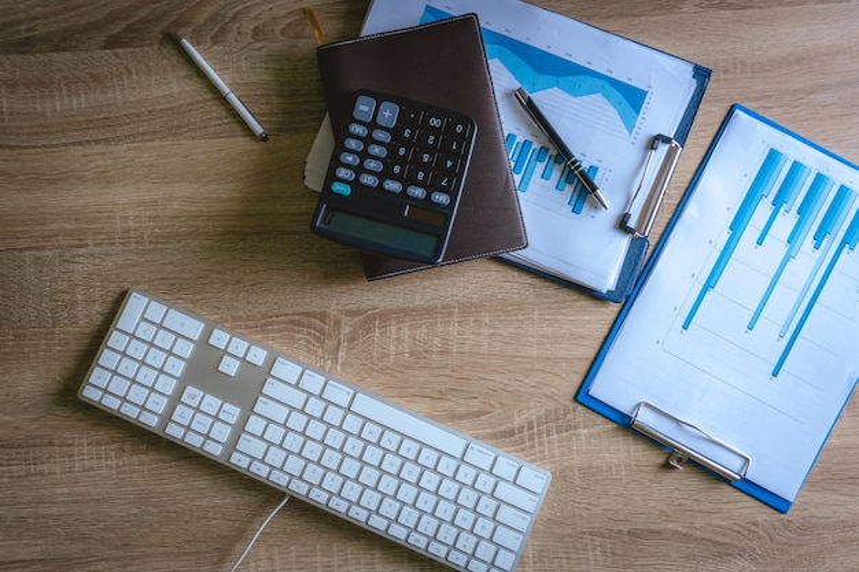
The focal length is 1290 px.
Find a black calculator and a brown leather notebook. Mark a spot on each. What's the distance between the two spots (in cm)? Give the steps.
Black calculator: pixel (395, 177), depth ≈ 115.6 cm
Brown leather notebook: pixel (441, 85), depth ≈ 118.6 cm
Gap in the image plane ≈ 9.6 cm
Depth gap = 118.6 - 115.6 = 3.0 cm
Total distance = √(gap in the image plane² + depth gap²) = √(9.6² + 3.0²) = 10.1 cm
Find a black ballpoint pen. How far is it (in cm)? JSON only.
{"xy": [559, 144], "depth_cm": 119.4}
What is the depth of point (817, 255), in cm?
120.1
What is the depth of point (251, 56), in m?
1.222
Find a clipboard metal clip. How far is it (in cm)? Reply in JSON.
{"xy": [689, 443], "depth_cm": 119.5}
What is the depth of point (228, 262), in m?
1.212
